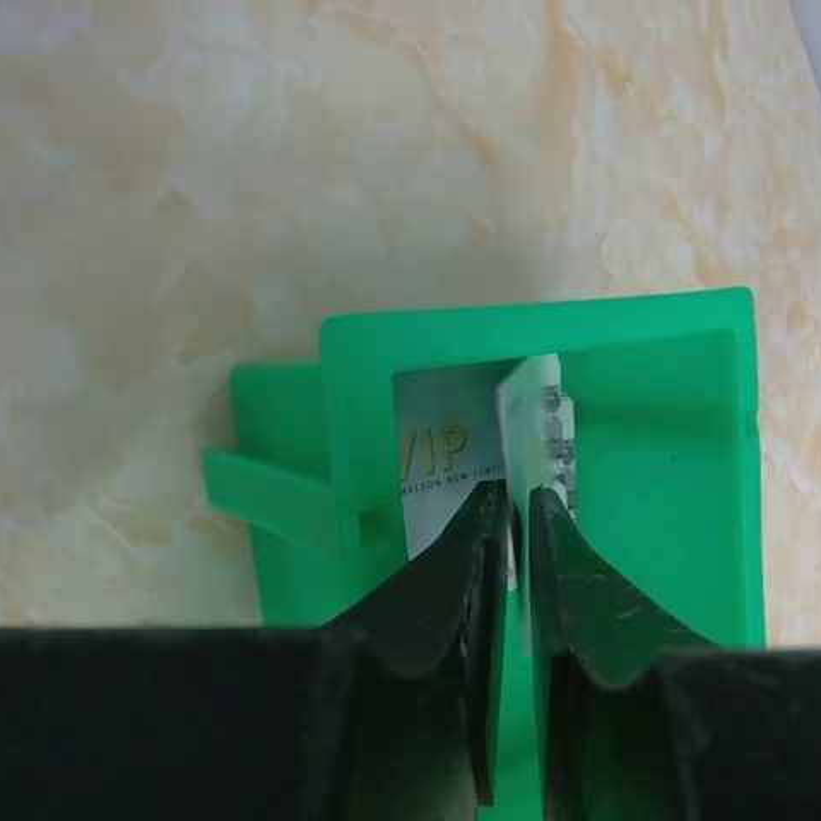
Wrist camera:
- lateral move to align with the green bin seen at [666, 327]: 36 mm to the right.
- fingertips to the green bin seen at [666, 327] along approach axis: 43 mm.
